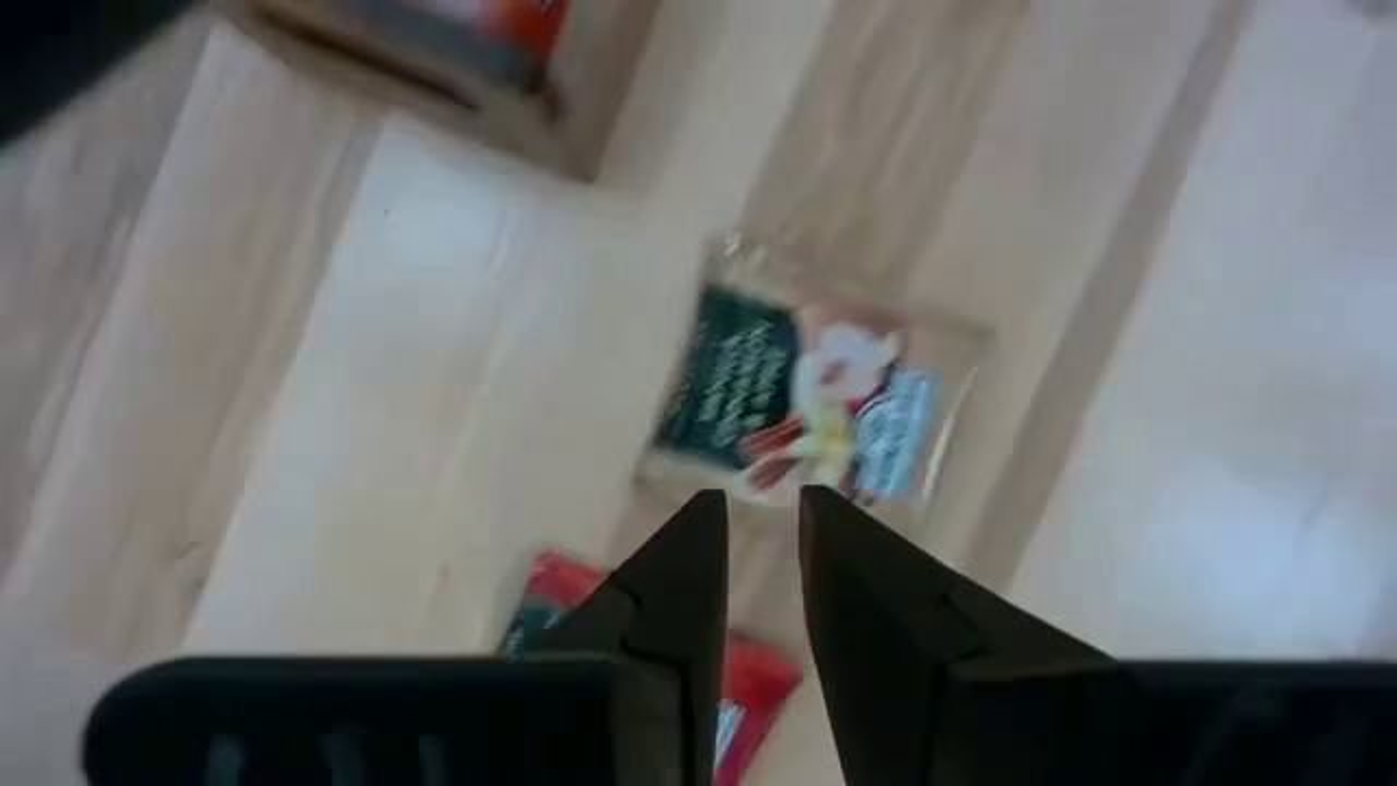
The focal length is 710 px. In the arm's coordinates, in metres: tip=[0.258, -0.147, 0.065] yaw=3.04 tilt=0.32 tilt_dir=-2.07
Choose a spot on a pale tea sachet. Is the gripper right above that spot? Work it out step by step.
Pale tea sachet: at (808, 405)
Spot straight below the gripper: (708, 460)
Gap right in the image ~ 0.025 m
Gap up in the image ~ 0.014 m
Image right, in the arm's axes = (cos(yaw), sin(yaw)) = (cos(3.04), sin(3.04)) = (-0.995, 0.101)
Image up, in the arm's axes = (-sin(yaw), cos(yaw)) = (-0.101, -0.995)
Move = gap right * image right + gap up * image up = 0.025 * (-0.995, 0.101) + 0.014 * (-0.101, -0.995) = (-0.026, -0.011) m
New position = tip + move = (0.258, -0.147) + (-0.026, -0.011) = (0.232, -0.158) m
Length of the move = sqrt((-0.026)**2 + (-0.011)**2) = 0.028 m
Lined up (within 0.02 m)? 0.028 >= 0.02, so no
